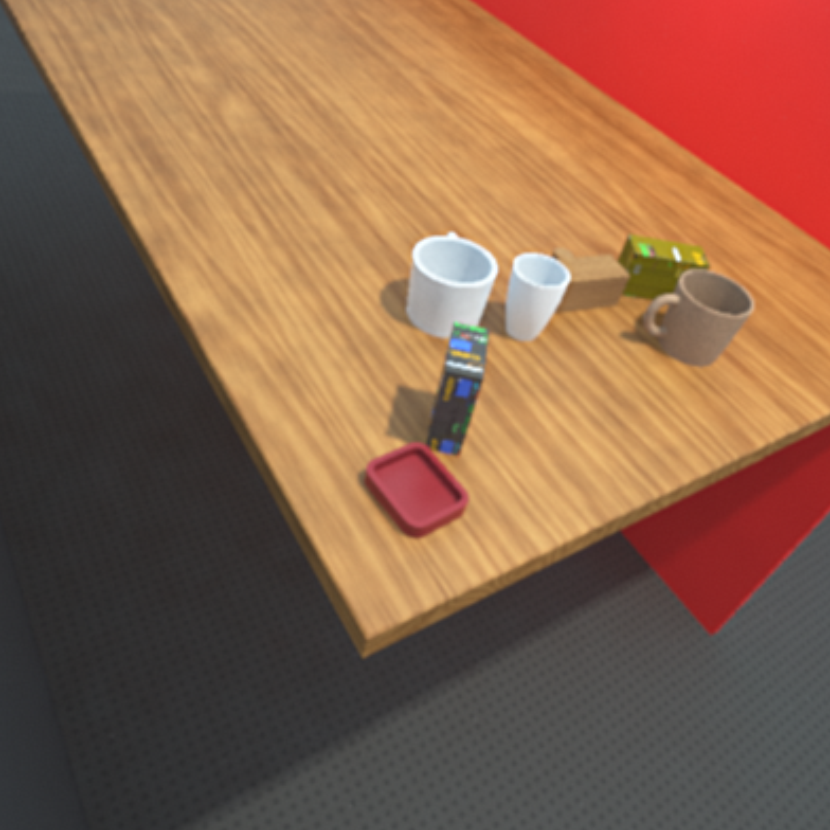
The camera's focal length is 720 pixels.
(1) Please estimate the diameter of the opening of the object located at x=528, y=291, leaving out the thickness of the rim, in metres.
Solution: 0.05
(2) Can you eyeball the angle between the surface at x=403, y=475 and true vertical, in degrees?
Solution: 90
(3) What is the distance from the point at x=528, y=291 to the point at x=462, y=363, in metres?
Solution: 0.16
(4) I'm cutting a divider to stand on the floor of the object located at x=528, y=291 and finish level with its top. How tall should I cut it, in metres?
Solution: 0.07
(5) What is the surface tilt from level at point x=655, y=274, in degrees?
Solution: 90
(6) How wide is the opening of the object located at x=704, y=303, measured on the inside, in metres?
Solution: 0.07
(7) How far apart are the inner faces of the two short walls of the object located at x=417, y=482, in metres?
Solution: 0.06
